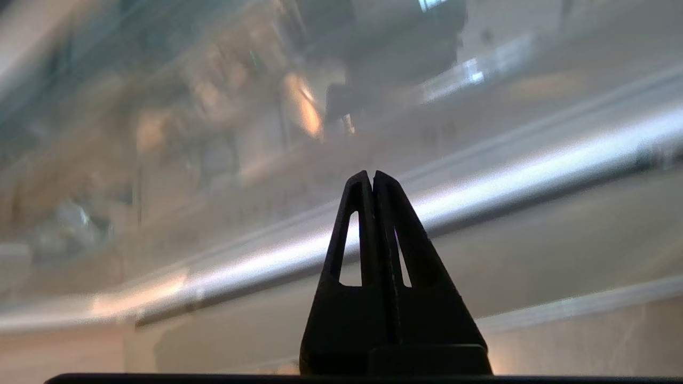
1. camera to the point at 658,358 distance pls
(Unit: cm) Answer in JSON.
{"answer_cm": 65.1}
